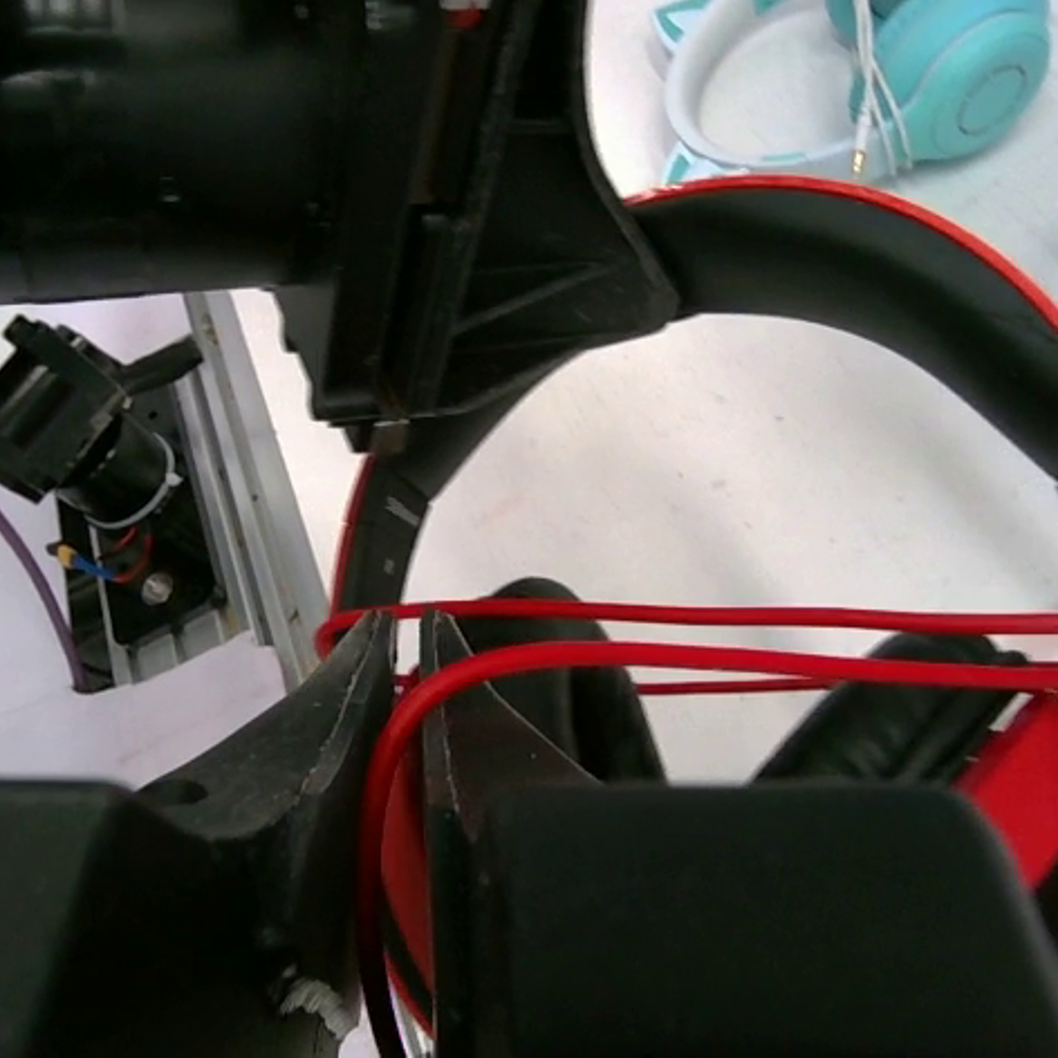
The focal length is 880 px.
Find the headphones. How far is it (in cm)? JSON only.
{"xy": [960, 50], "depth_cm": 39.6}
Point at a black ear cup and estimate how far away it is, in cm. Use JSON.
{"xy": [875, 731], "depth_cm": 14.9}
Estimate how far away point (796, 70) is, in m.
0.514
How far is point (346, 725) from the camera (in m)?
0.098
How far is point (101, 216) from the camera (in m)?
0.129
